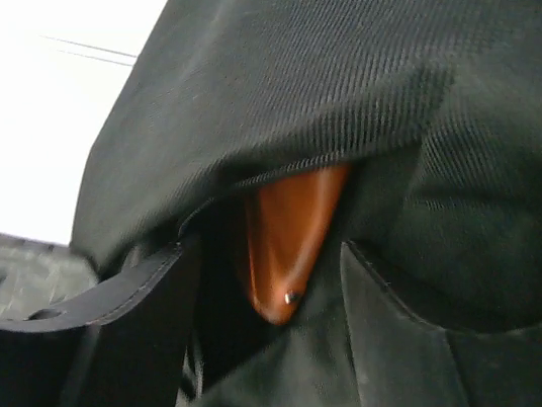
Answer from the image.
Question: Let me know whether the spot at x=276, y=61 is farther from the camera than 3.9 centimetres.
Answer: yes

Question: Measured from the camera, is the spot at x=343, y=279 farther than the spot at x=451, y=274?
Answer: yes

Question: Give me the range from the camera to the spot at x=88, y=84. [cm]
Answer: The spot at x=88, y=84 sits about 76.2 centimetres away.

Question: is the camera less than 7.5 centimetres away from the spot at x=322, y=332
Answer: no

